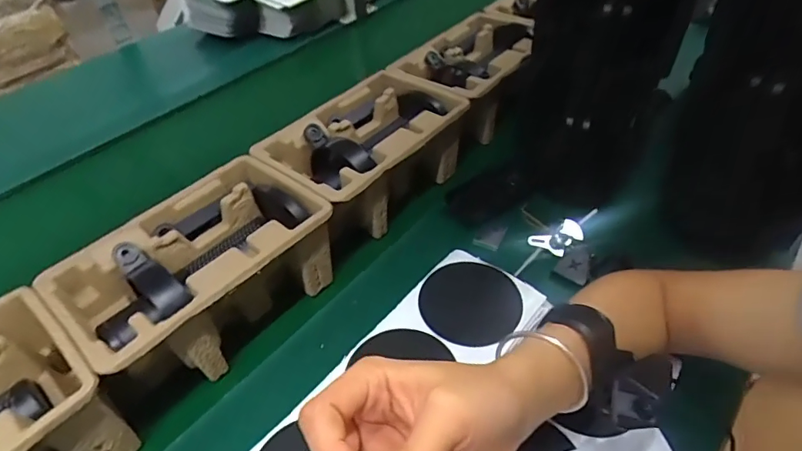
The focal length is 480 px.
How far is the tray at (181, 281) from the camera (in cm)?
45.1
